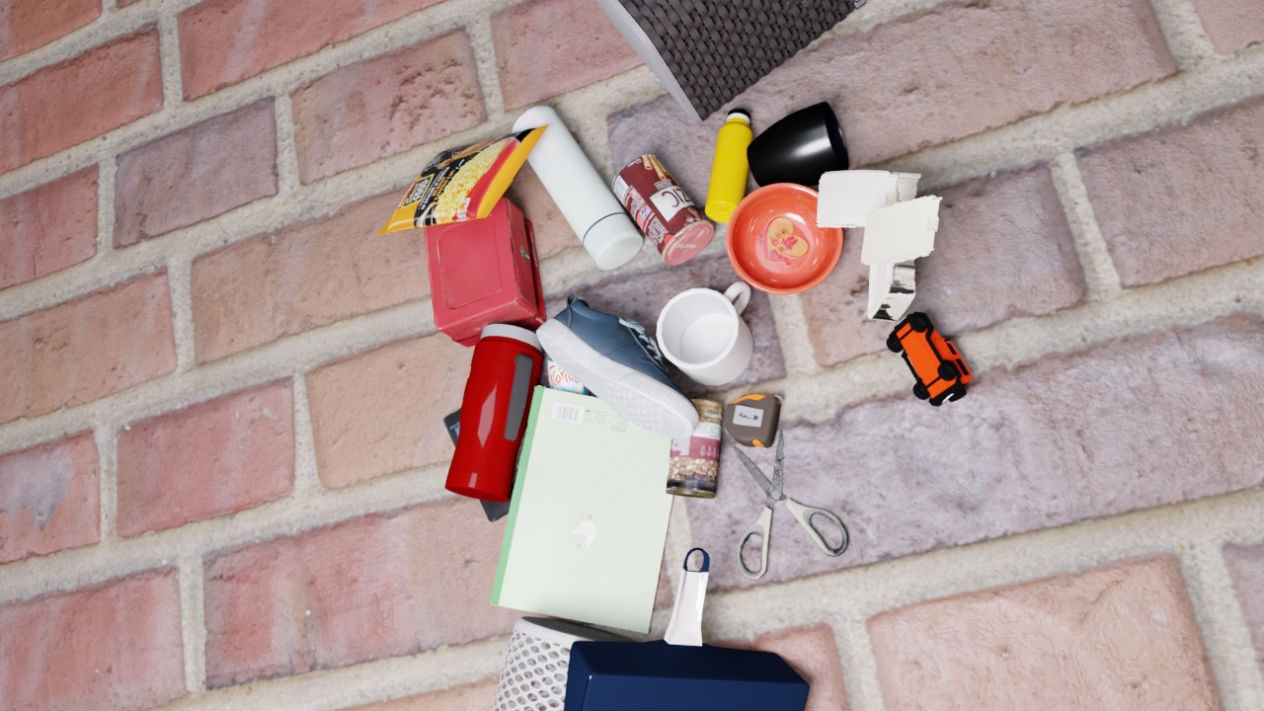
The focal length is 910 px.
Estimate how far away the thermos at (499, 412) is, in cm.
106.4
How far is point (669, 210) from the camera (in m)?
1.050
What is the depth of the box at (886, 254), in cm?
93.2
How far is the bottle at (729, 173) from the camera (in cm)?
107.8
